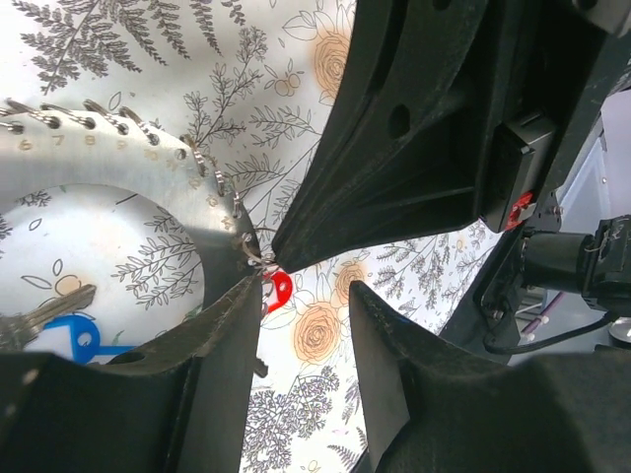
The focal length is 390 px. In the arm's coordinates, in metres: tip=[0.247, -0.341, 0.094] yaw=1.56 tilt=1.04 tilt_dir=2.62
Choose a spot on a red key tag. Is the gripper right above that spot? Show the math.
Red key tag: pixel (281, 281)
Spot straight below the gripper: (229, 273)
Offset right in the image ≈ 0.037 m
Offset up in the image ≈ -0.008 m
Image right, in the arm's axes = (cos(yaw), sin(yaw)) = (cos(1.56), sin(1.56)) = (0.011, 1.000)
Image up, in the arm's axes = (-sin(yaw), cos(yaw)) = (-1.000, 0.011)
Move = offset right * image right + offset up * image up = 0.037 * (0.011, 1.000) + (-0.008) * (-1.000, 0.011) = (0.008, 0.037) m
Target = tip + move = (0.247, -0.341) + (0.008, 0.037) = (0.255, -0.304) m
Length of the move = sqrt(0.008^2 + 0.037^2) = 0.038 m
Lined up (within 0.02 m)? 0.038 >= 0.02, so no
